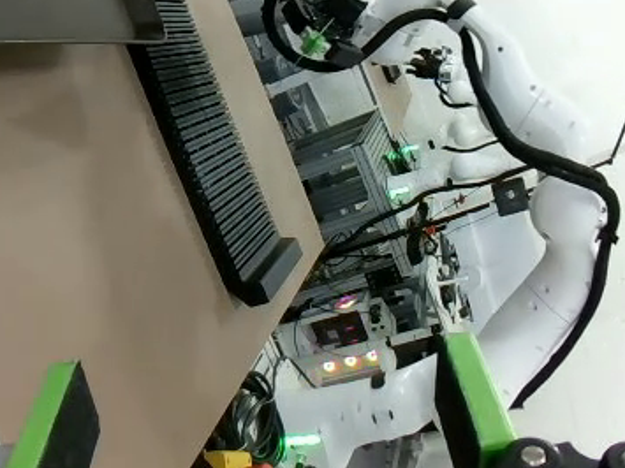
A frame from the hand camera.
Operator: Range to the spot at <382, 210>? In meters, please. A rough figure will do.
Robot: roughly 2.86 meters
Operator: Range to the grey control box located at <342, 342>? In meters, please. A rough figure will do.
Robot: roughly 3.15 meters
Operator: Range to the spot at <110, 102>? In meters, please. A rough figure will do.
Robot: roughly 0.65 meters
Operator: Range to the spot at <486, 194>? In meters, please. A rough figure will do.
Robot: roughly 3.02 meters
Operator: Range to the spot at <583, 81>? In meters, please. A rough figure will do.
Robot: roughly 3.39 meters
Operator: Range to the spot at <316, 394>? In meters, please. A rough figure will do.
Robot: roughly 1.06 meters
